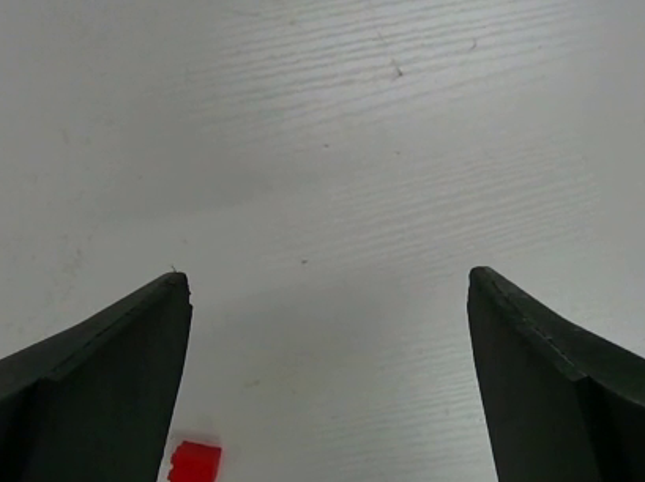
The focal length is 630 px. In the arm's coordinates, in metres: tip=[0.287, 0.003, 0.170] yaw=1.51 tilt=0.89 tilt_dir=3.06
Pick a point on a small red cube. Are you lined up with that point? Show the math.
Small red cube: at (194, 459)
Going straight down, the gripper lands at: (334, 247)
Error right in the picture ~ -0.067 m
Error up in the picture ~ -0.097 m
Picture right, in the arm's axes = (cos(yaw), sin(yaw)) = (cos(1.51), sin(1.51)) = (0.061, 0.998)
Picture up, in the arm's axes = (-sin(yaw), cos(yaw)) = (-0.998, 0.061)
Move = error right * picture right + error up * picture up = -0.067 * (0.061, 0.998) + (-0.097) * (-0.998, 0.061) = (0.093, -0.073) m
New position = tip + move = (0.287, 0.003) + (0.093, -0.073) = (0.380, -0.070) m
Length of the move = sqrt(0.093**2 + (-0.073)**2) = 0.118 m
Lined up (within 0.02 m)? 0.118 >= 0.02, so no
